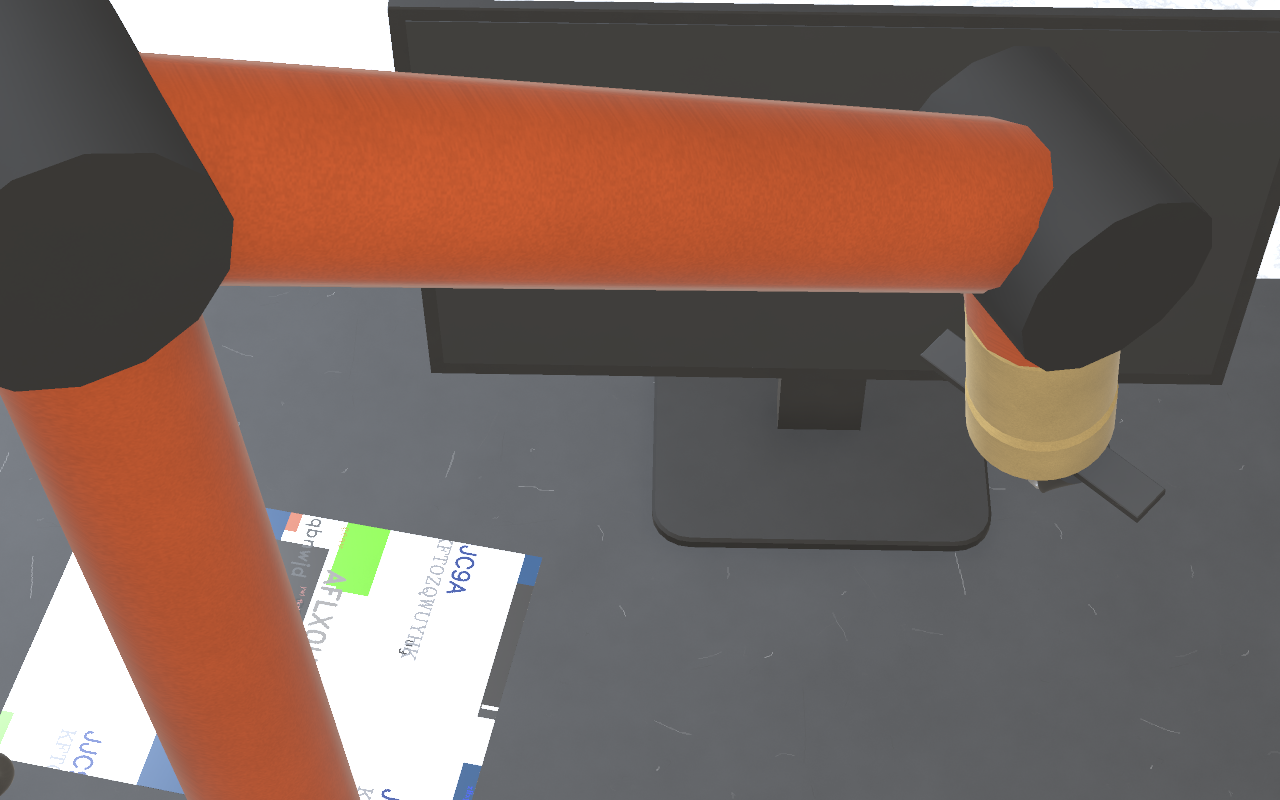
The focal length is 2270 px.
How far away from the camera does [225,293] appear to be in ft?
5.239

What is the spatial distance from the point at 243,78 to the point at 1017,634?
0.860 m

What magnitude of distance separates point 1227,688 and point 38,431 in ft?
2.936

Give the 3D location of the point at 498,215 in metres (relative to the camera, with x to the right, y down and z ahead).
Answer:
(-0.045, -0.059, 0.720)

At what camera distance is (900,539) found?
4.774 ft

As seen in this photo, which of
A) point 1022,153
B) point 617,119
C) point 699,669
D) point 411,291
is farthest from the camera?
point 411,291

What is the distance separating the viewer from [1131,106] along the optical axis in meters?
1.254

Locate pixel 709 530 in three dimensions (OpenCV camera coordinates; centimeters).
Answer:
(4.5, 8.4, 146.0)

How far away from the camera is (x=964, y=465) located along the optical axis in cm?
149.1

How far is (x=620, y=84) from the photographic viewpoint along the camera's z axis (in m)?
1.249

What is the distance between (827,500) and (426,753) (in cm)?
30.9

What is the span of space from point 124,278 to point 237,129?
0.188ft

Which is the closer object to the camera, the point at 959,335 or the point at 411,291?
the point at 959,335

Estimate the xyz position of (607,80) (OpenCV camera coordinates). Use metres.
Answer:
(-0.018, -0.176, 1.246)

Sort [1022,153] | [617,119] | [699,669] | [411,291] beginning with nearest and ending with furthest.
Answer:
[617,119] → [1022,153] → [699,669] → [411,291]

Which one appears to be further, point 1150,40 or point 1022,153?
point 1150,40

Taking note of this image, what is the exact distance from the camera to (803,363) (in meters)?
1.438

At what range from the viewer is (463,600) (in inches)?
56.65

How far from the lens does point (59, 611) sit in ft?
4.707

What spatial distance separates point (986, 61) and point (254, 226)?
1.162 ft

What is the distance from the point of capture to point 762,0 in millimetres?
2734

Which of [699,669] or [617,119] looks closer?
[617,119]

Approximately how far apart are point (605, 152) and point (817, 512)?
751mm
